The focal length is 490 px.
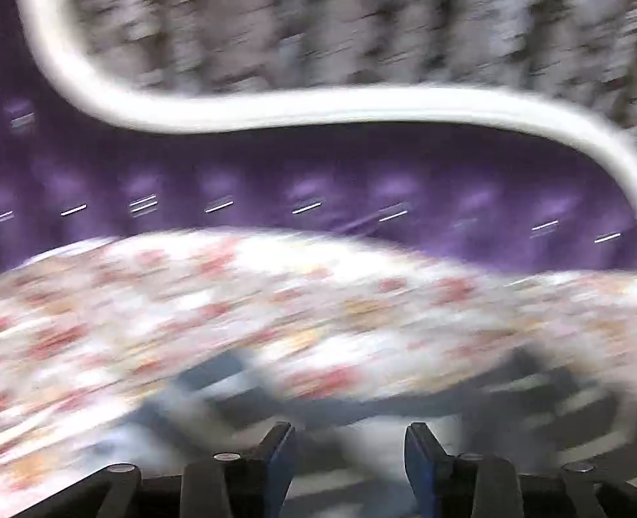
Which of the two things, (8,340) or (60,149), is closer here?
(8,340)

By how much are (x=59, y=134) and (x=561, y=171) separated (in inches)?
23.24

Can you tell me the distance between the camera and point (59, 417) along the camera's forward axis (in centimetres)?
27.2

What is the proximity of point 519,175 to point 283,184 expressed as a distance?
26.5 centimetres

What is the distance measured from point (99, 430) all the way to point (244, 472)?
0.720 feet

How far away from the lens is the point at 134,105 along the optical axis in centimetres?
52.9

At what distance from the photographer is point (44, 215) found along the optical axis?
0.518m

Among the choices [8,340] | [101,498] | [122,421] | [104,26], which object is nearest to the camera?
[101,498]

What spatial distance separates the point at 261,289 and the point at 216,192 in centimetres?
14.5

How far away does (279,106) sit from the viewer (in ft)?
1.740

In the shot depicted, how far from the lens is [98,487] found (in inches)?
3.24

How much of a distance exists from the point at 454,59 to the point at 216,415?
1.471 ft

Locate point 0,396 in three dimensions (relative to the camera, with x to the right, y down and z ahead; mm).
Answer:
(-240, 93, 296)

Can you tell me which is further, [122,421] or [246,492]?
[122,421]

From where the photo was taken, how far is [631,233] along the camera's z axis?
54.0 cm

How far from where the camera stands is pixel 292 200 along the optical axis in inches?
20.81

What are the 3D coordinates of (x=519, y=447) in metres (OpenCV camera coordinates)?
(0.129, 0.119, 0.276)

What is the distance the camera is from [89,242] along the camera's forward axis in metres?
0.529

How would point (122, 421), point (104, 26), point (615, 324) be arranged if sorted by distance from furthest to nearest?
point (104, 26)
point (615, 324)
point (122, 421)

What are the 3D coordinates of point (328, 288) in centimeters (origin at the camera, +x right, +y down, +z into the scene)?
(1.0, 2.8, 46.7)

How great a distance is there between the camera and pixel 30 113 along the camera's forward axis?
491mm

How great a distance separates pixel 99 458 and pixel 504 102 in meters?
0.529

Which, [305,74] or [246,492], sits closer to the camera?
[246,492]
